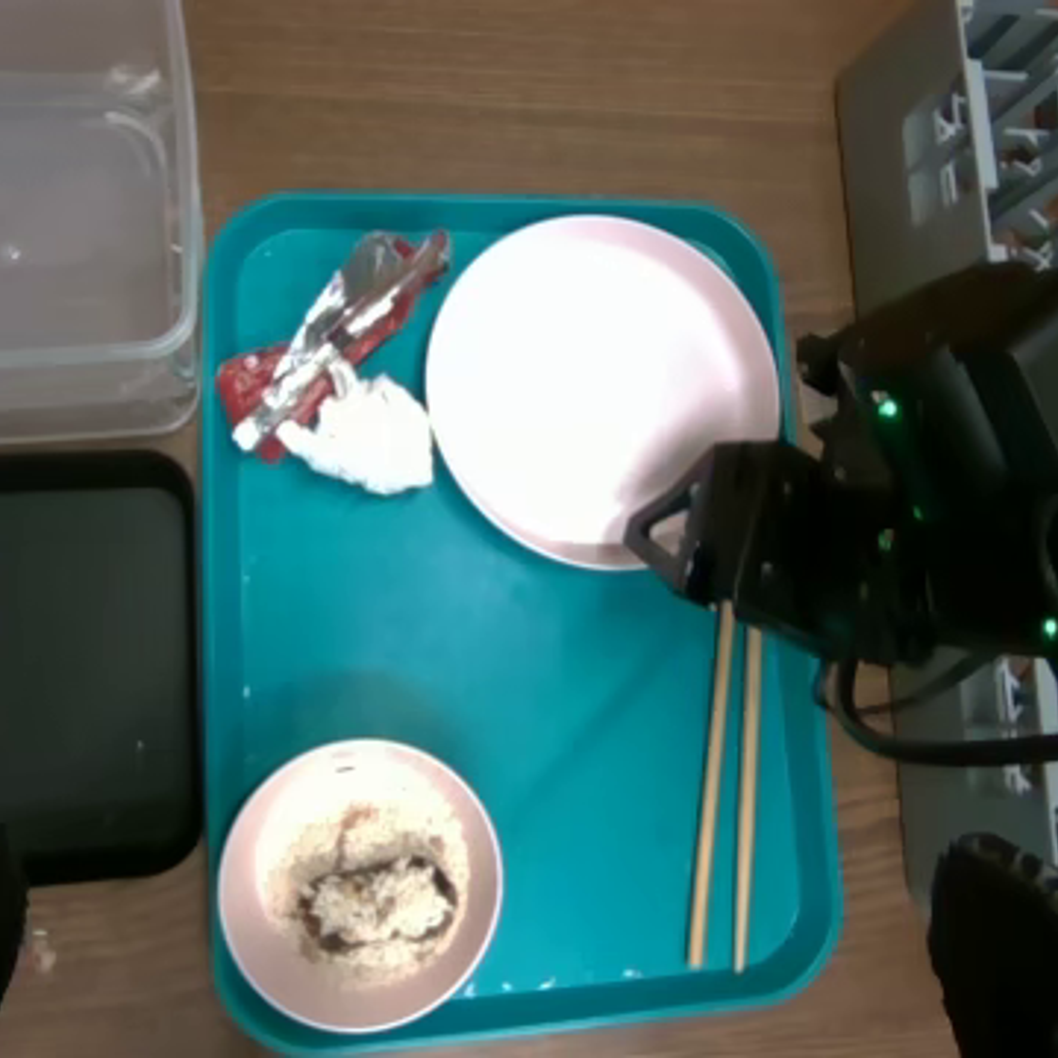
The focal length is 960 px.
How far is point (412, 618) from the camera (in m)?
0.473
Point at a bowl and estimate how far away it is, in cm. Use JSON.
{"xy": [351, 774], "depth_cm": 43.2}
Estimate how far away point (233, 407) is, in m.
0.455
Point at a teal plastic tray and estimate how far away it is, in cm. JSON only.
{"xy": [398, 630], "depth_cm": 47.1}
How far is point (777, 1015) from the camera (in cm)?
47.3
